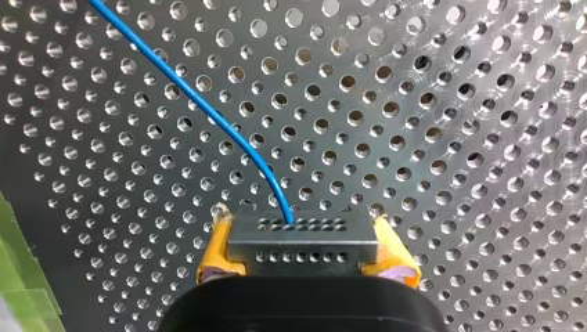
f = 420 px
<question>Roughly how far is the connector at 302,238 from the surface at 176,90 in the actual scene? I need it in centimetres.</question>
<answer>~16.5 centimetres</answer>
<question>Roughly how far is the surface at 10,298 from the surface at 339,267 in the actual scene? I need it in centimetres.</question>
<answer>~31.5 centimetres</answer>
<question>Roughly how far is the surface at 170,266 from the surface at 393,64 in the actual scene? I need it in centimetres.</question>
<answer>~19.6 centimetres</answer>
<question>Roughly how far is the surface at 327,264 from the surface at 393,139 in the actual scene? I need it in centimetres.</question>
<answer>~14.6 centimetres</answer>
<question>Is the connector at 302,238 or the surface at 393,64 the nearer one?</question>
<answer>The connector at 302,238</answer>
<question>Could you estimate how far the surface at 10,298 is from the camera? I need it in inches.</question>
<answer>~12.5 inches</answer>
